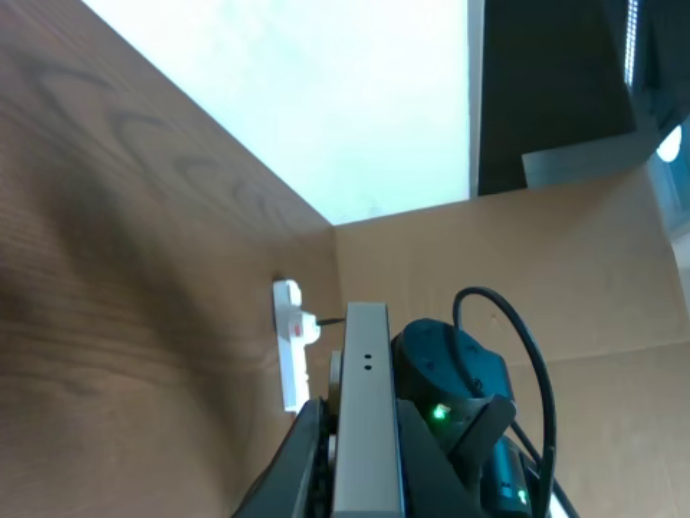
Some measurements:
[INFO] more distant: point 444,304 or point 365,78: point 444,304
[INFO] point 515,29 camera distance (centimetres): 72.3
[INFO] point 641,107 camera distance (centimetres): 105.4
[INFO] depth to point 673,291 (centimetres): 97.0
